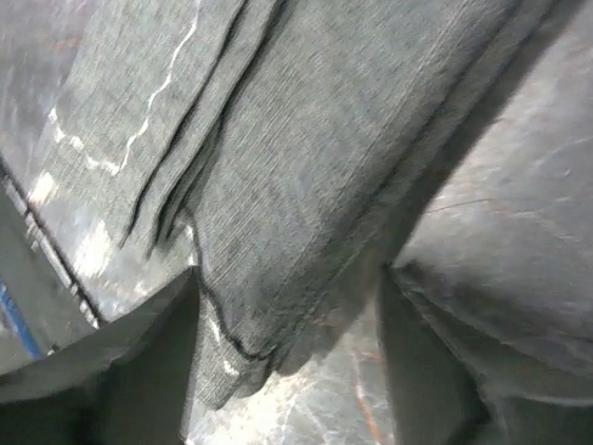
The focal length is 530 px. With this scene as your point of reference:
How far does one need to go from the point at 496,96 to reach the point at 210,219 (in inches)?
3.97

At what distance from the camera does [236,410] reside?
0.198 metres

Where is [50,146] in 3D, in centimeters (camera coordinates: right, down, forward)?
(-10.9, -3.4, 23.2)

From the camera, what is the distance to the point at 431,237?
0.144 metres

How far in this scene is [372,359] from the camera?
0.523 ft

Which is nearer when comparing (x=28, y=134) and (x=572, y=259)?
(x=572, y=259)

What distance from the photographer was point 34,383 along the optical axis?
0.229 feet

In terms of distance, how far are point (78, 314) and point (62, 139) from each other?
9.1 centimetres

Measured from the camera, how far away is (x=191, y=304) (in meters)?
0.112

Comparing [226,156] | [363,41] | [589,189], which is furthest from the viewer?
[226,156]

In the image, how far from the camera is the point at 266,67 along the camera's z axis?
0.167m

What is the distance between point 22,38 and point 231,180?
18.0cm

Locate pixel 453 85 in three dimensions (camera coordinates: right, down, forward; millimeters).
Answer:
(38, -33, 126)

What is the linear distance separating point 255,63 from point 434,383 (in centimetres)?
12.5

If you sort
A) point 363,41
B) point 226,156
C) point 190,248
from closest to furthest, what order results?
point 363,41
point 226,156
point 190,248

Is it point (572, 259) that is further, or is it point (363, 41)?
point (363, 41)

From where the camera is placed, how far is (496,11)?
4.70 inches

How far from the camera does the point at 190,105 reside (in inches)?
6.95

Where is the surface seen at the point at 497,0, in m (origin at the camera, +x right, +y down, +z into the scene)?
(0.046, -0.051, 0.119)

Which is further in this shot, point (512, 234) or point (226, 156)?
point (226, 156)

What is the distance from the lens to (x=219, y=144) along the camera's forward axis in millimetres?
180

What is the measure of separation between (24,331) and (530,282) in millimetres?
274

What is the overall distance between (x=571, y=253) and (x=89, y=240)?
0.208 metres
